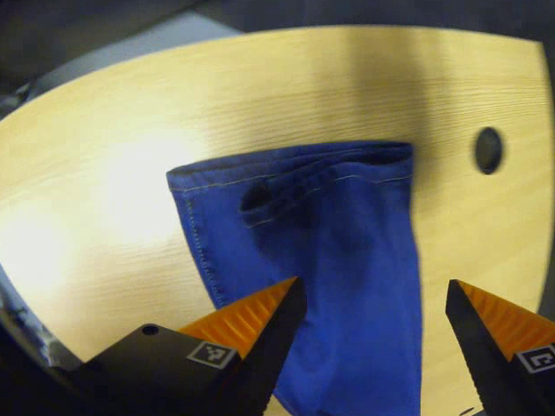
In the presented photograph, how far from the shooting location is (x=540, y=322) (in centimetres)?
6.9

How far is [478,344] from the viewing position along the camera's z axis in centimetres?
8.0

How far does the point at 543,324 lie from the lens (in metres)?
0.067

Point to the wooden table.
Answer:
[486,236]

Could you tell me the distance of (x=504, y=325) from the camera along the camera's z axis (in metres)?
0.077

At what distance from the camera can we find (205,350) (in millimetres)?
84

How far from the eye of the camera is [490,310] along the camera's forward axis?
0.090 meters

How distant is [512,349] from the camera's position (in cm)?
6.2
